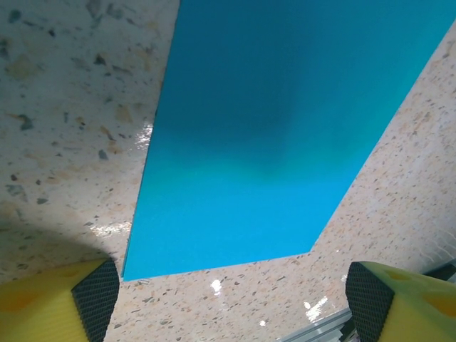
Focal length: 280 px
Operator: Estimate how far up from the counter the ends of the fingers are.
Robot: 1.8 centimeters.
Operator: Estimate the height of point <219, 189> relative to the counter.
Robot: 0.0 centimeters.
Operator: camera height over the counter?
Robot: 6.4 centimeters.
